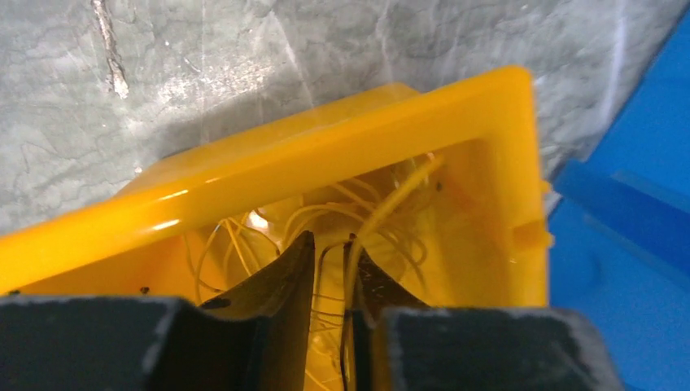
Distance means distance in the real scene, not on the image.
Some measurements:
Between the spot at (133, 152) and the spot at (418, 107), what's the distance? That's roughly 12 centimetres.
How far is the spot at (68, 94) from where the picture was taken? The camera is 13 centimetres from the spot at (68, 94).
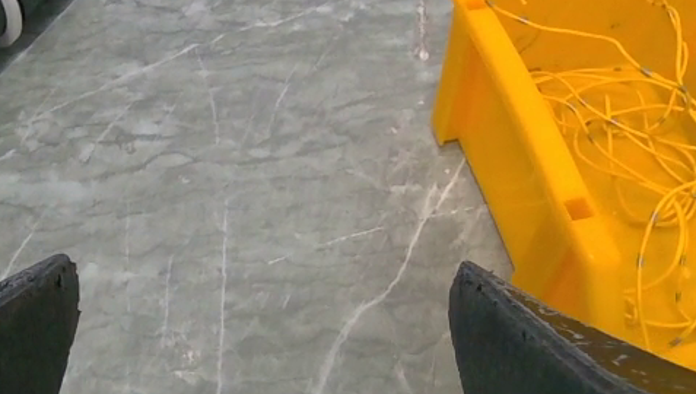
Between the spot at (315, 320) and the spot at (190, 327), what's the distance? That's roughly 5 centimetres.
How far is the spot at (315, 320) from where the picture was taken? The camera is 24 centimetres from the spot at (315, 320).
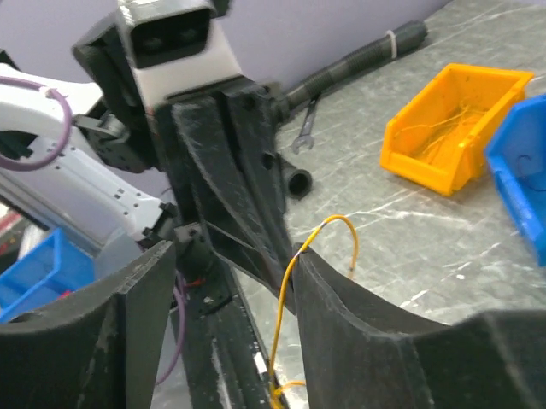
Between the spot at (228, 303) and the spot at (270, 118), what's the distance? That's roughly 43 centimetres.
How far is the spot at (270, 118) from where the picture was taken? The camera is 21 centimetres from the spot at (270, 118).
